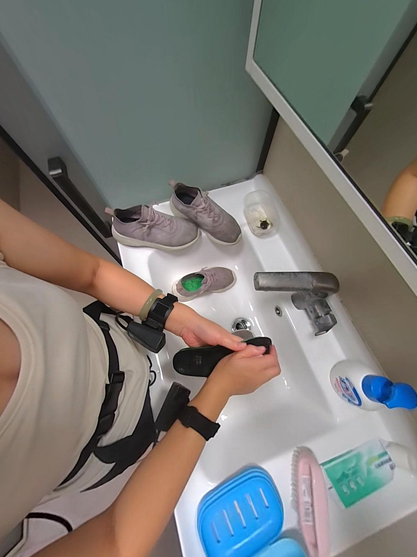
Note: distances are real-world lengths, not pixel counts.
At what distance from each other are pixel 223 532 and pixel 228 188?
791 mm

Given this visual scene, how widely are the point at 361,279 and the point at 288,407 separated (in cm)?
36.6

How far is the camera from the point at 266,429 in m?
0.467

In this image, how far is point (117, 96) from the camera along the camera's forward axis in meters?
0.320

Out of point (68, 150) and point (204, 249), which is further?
point (204, 249)

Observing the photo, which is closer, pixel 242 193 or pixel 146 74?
pixel 146 74

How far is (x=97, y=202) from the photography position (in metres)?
0.571

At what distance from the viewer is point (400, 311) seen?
411 millimetres

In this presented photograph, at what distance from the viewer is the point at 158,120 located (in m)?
0.348

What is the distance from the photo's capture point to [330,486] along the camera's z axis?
35.6cm

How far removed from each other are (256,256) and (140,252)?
0.359m

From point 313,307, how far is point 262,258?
24.1 cm

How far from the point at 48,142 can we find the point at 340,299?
29.62 inches

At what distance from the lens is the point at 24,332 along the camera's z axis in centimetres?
18.2

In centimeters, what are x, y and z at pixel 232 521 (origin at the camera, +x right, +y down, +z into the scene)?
(4.4, 43.5, 34.7)

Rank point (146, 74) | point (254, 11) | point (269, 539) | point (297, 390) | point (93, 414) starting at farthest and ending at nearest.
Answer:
point (297, 390) > point (269, 539) > point (254, 11) > point (93, 414) > point (146, 74)

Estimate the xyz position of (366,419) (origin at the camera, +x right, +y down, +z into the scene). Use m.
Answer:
(0.349, 0.309, 0.422)

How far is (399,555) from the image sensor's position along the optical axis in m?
0.302

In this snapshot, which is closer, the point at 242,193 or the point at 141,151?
the point at 141,151

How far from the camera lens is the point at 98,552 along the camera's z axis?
18.2 centimetres

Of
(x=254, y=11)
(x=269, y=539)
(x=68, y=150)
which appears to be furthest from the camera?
(x=68, y=150)

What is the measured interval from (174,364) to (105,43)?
0.452 meters

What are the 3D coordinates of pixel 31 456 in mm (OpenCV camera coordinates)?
(-149, 151, 166)
